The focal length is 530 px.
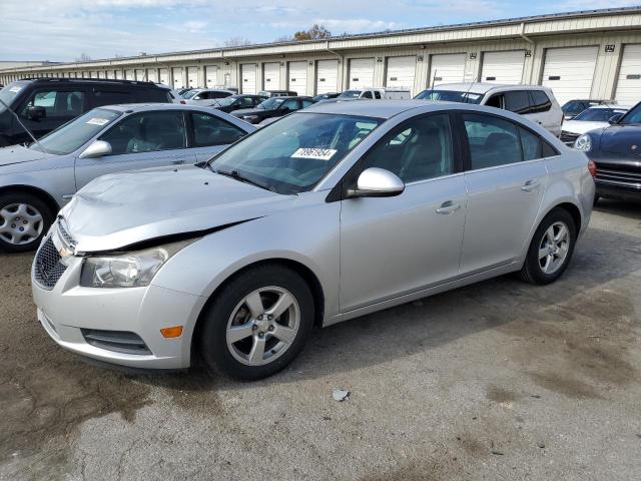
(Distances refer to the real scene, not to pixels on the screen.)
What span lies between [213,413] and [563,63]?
24346mm

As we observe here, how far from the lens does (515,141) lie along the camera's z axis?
4.34 meters

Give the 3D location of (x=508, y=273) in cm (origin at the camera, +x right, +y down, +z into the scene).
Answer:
(162, 28, 455)

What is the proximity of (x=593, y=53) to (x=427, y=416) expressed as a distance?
23.3 m

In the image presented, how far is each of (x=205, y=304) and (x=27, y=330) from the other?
1.72 meters

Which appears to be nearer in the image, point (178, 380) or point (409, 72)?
point (178, 380)

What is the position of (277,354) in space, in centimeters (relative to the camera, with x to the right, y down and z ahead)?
(-25, 68, 314)

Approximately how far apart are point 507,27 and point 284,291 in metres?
23.9

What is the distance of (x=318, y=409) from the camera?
113 inches

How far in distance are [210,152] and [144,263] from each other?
3.67 metres

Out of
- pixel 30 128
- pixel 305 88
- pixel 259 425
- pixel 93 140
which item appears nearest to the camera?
pixel 259 425

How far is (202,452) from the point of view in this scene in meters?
2.52

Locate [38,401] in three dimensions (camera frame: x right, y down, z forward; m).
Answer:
(-1.53, 0.87, 2.87)

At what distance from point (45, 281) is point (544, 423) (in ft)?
9.34

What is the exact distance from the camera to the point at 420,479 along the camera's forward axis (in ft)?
7.86

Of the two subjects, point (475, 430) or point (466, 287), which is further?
point (466, 287)

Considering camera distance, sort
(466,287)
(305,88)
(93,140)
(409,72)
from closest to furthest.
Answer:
(466,287) → (93,140) → (409,72) → (305,88)

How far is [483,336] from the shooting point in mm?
3812

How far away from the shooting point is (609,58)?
21.1 meters

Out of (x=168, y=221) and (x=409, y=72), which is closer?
(x=168, y=221)

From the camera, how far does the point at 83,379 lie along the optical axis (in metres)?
3.10

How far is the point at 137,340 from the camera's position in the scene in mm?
2764

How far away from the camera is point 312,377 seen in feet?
10.5
